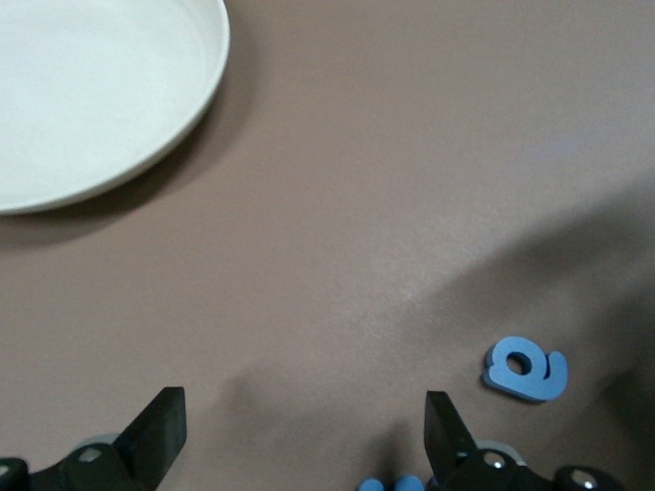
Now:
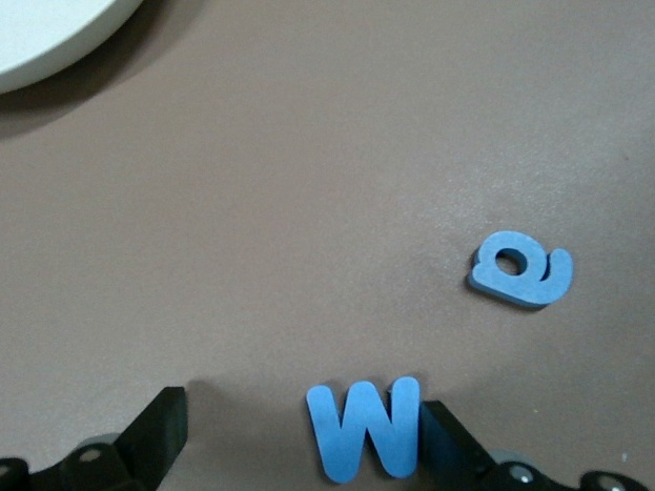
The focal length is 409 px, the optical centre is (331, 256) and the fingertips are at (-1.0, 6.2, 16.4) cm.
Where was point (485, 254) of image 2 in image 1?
[497, 357]
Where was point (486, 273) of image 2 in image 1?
[499, 374]
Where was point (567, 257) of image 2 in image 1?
[562, 358]
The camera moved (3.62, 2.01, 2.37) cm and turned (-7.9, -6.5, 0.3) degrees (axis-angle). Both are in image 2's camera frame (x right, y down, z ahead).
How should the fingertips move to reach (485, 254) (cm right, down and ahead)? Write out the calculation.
In image 1: (497, 357)
Lens distortion: small
Without the rotation = (497, 357) rotated by (7.9, 6.5, -0.3) degrees = (549, 302)
Disparity in x = 549 - 485 = 64 px
Pixels from centre = 549 - 331 = 218 px
Depth = (focal length * move right - pixels from centre * move ahead) / disparity = (409 * 3.62 - 218 * 2.37) / 64 = (1480.58 - 516.66) / 64 = 963.92 / 64 = 15.1 cm
Right of the camera = (x - centre x) * depth / focal length = (485 - 331) * 15.1 / 409 = 5.7 cm
Down from the camera = (y - centre y) * depth / focal length = (254 - 256) * 15.1 / 409 = -0.1 cm
From the fingertips = (right, down, depth) - fingertips = (5.7, -0.1, 15.1) - (-1.0, 6.2, 16.4) = (6.7, -6.3, -1.3) cm
Between the fingers? no
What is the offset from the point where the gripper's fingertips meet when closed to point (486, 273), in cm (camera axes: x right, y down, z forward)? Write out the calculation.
In image 1: (499, 374)
Lens distortion: small
Without the rotation = (499, 374) rotated by (7.9, 6.5, -0.3) degrees = (550, 319)
Disparity in x = 550 - 486 = 64 px
Pixels from centre = 550 - 331 = 219 px
Depth = (focal length * move right - pixels from centre * move ahead) / disparity = (409 * 3.62 - 219 * 2.37) / 64 = (1480.58 - 519.03) / 64 = 961.55 / 64 = 15.0 cm
Right of the camera = (x - centre x) * depth / focal length = (486 - 331) * 15.0 / 409 = 5.7 cm
Down from the camera = (y - centre y) * depth / focal length = (273 - 256) * 15.0 / 409 = 0.6 cm
From the fingertips = (right, down, depth) - fingertips = (5.7, 0.6, 15.0) - (-1.0, 6.2, 16.4) = (6.7, -5.6, -1.4) cm
Between the fingers? no
